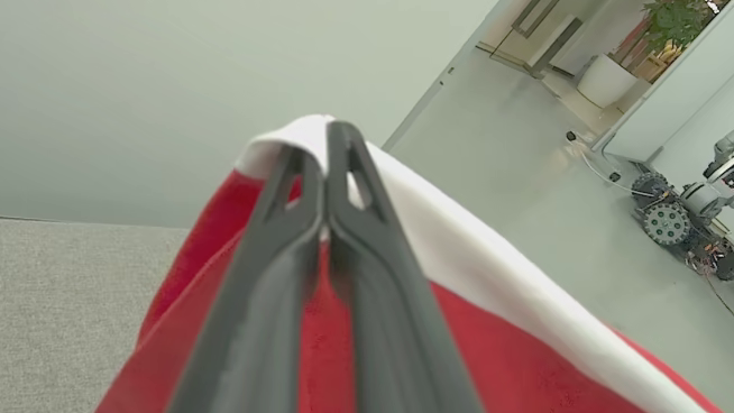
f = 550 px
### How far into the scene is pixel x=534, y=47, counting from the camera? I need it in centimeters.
385.3 centimeters

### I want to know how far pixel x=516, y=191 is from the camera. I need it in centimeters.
225.5 centimeters

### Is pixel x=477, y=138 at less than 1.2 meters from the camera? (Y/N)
N

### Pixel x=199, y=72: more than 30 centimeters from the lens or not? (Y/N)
Y

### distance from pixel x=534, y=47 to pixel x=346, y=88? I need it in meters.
3.454 meters

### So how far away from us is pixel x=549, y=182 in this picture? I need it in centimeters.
255.4 centimeters

